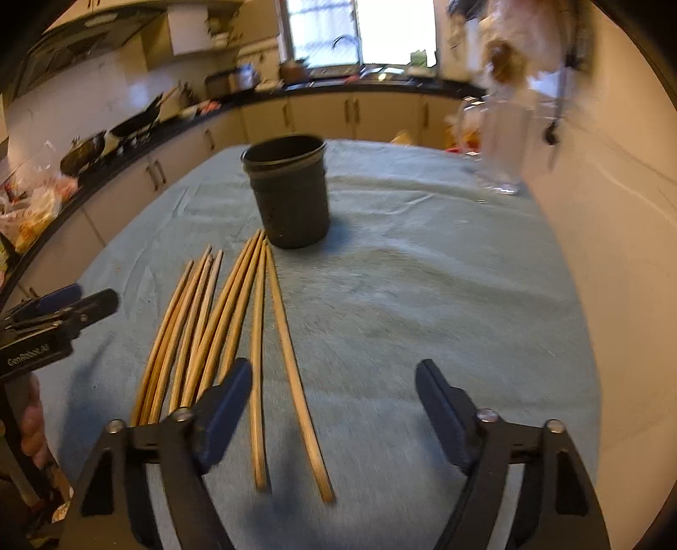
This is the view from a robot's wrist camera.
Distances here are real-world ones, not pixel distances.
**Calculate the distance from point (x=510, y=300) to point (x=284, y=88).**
roughly 1667 millimeters

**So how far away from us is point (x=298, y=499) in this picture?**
roughly 119 millimeters

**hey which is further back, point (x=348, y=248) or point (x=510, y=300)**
point (x=348, y=248)

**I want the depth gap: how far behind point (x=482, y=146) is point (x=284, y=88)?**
roughly 896 millimeters

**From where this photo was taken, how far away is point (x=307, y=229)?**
roughly 253 millimeters

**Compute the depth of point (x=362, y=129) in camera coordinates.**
roughly 1223 millimeters

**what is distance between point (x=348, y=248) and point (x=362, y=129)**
roughly 1295 millimeters

